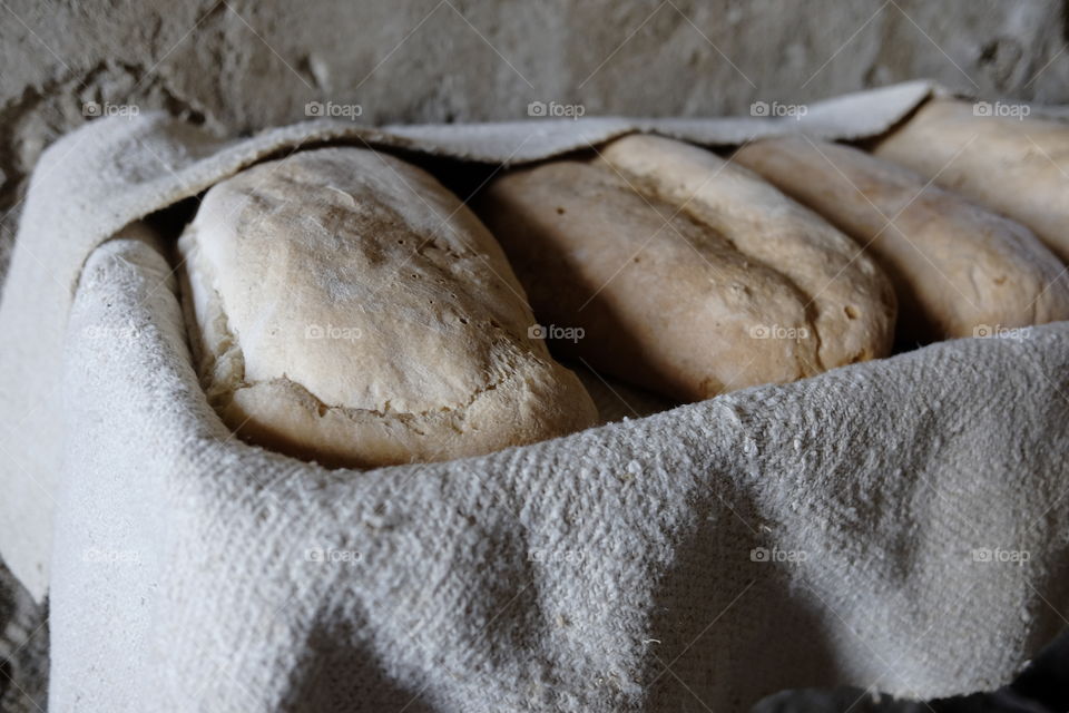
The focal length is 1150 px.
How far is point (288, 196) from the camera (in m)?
0.543
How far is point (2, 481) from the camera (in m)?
0.634
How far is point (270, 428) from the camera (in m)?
0.457
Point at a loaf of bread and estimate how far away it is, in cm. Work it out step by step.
Position in the image: (687, 270)
Edges: (477, 206), (891, 333)
Size in pixels = √((891 - 477)² + (333 - 206)²) = 433 px
Real size ≈ 22.0 cm
Depth = focal length × real size / size in pixels = 1150 × 22.0 / 433 = 58.4 cm
